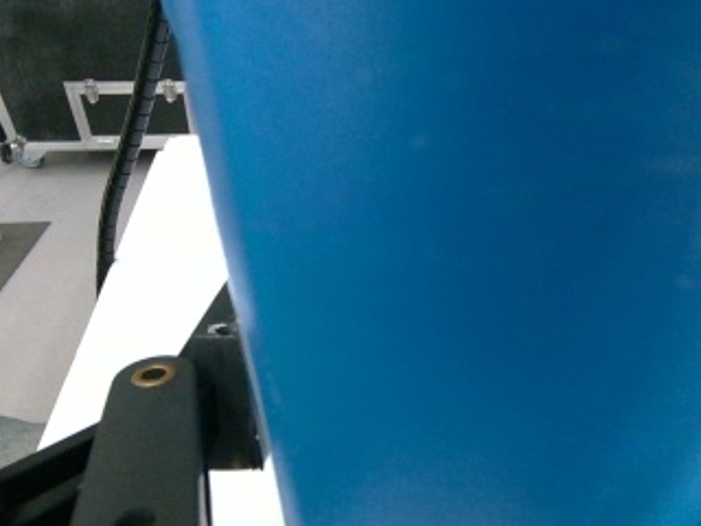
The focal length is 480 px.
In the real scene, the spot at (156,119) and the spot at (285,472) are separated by 1901 mm, point to point.
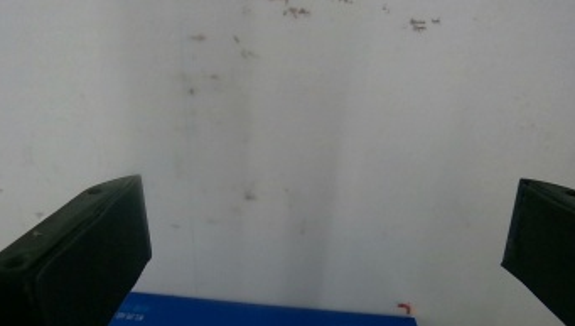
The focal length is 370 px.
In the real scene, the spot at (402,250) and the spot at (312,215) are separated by 64 mm, point to point.
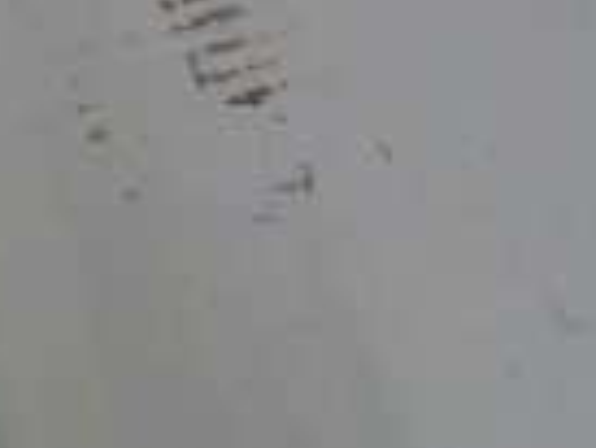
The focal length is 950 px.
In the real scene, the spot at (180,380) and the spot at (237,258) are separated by 42 mm, point to point.
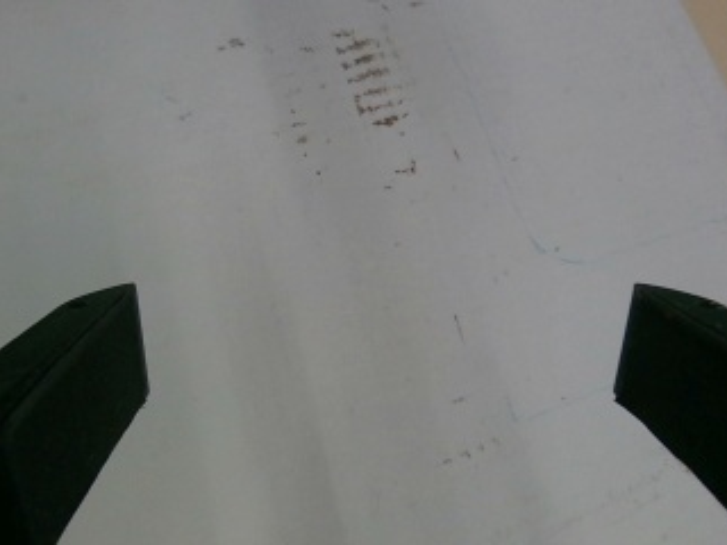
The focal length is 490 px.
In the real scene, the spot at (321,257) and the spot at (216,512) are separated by 137 mm, point to point.
